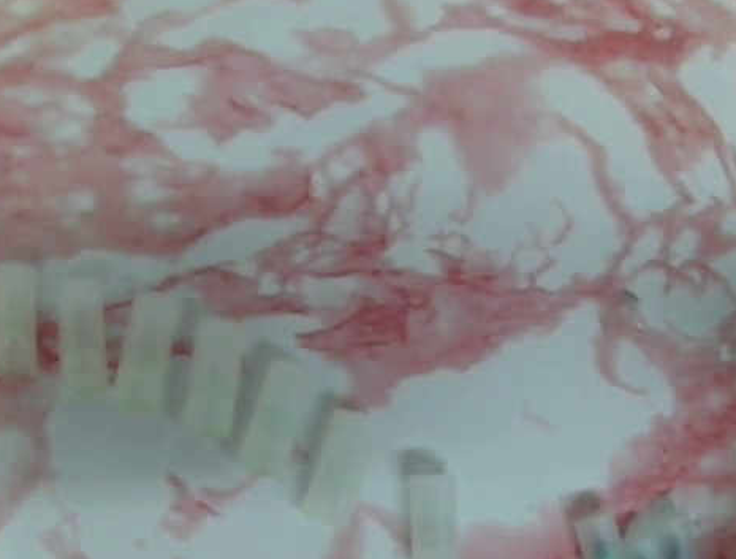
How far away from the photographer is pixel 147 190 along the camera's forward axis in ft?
0.729

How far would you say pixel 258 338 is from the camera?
0.215 metres

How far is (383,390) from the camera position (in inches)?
8.62

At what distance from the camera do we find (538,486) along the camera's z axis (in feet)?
0.724

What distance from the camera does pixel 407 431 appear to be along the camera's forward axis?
0.217m

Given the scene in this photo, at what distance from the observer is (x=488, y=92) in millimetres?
264

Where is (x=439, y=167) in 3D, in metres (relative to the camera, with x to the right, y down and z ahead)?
(0.026, -0.042, 0.249)

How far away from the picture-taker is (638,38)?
0.976 feet

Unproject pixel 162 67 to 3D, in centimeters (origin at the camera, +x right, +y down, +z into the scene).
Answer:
(-7.7, -8.2, 23.7)

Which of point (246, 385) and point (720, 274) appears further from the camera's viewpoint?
point (720, 274)

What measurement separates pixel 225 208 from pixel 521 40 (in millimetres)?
150

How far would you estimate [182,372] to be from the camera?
20.7 centimetres

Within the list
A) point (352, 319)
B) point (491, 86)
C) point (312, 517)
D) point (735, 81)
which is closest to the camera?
point (312, 517)

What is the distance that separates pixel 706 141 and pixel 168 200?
242 mm

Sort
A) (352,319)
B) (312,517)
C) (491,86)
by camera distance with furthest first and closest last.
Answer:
(491,86)
(352,319)
(312,517)

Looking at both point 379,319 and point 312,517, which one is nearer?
point 312,517

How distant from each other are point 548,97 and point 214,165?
5.55 inches

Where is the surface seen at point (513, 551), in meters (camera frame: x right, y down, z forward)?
(0.050, 0.091, 0.212)

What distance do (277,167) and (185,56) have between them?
6.0 centimetres

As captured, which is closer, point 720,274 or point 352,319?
point 352,319

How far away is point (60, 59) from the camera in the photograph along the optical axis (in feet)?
0.754

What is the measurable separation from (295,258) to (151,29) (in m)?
0.112

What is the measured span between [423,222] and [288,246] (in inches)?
1.93
